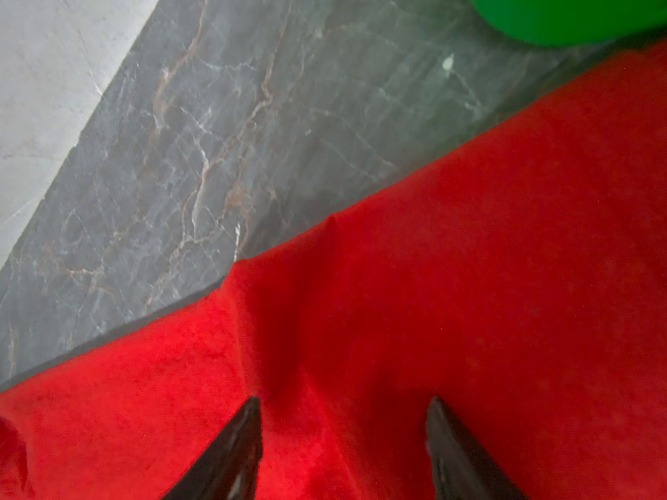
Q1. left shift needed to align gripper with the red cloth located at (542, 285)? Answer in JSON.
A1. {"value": false}

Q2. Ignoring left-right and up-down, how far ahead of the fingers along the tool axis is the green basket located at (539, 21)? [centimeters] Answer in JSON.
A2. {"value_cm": 4.1}

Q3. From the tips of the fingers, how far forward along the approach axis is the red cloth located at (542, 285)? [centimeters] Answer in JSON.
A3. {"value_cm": 0.8}

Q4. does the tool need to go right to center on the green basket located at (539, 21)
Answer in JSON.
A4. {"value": true}

